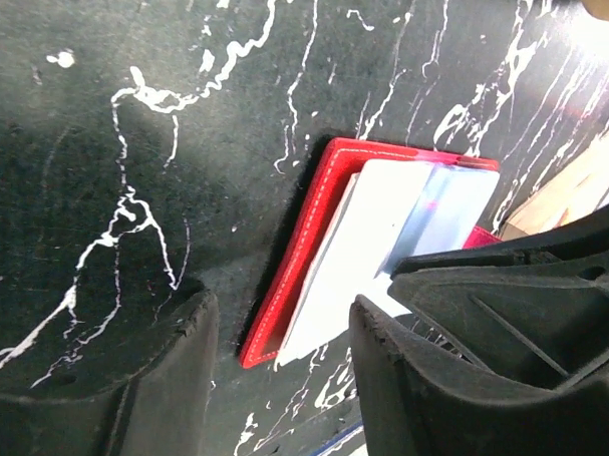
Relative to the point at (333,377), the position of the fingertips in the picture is higher.
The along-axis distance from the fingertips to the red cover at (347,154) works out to 1.5 in.
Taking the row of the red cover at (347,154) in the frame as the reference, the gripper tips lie below it.
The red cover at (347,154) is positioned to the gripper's right.
